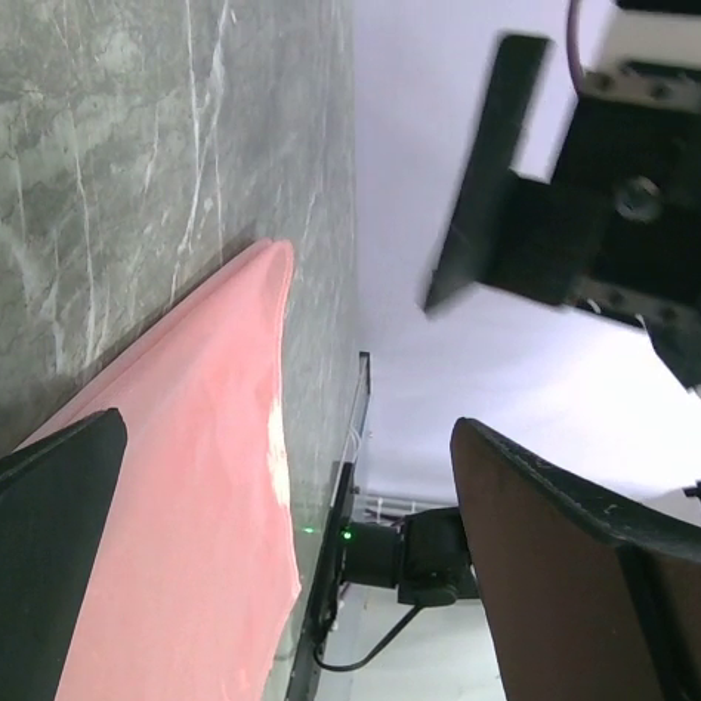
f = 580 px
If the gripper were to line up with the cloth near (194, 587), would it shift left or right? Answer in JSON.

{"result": "left"}

